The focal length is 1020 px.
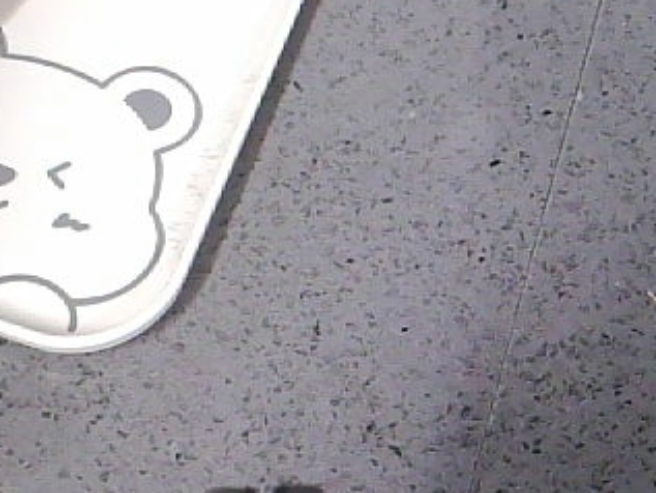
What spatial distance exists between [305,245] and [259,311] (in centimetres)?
2.7

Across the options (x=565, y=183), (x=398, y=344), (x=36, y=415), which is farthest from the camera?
(x=565, y=183)

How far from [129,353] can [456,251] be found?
0.10 m

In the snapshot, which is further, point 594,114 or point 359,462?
point 594,114

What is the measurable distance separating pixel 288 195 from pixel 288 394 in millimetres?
68

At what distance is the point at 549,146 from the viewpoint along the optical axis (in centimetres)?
34.3

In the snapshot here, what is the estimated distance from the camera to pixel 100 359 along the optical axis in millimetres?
286

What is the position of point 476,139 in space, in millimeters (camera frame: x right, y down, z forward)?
(48, -35, 341)

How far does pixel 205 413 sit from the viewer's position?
0.28 m

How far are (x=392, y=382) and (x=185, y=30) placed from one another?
0.474 feet

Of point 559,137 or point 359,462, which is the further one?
point 559,137

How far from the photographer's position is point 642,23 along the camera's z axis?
378 mm

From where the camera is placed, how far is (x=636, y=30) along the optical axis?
14.79 inches

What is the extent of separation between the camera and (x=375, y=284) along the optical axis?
308 millimetres

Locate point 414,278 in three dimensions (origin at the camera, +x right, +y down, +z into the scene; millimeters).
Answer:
(26, 10, 310)

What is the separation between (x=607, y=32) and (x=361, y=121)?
9.9 cm

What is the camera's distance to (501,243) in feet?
1.05

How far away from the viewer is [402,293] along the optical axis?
0.31 meters

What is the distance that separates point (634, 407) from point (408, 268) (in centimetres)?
7.6

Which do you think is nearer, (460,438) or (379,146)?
(460,438)

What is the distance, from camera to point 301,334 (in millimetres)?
297

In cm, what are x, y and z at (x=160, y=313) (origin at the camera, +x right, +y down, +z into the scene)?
(-4.8, 1.9, 28.9)

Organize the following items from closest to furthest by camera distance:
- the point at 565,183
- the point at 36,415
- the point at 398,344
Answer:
the point at 36,415, the point at 398,344, the point at 565,183
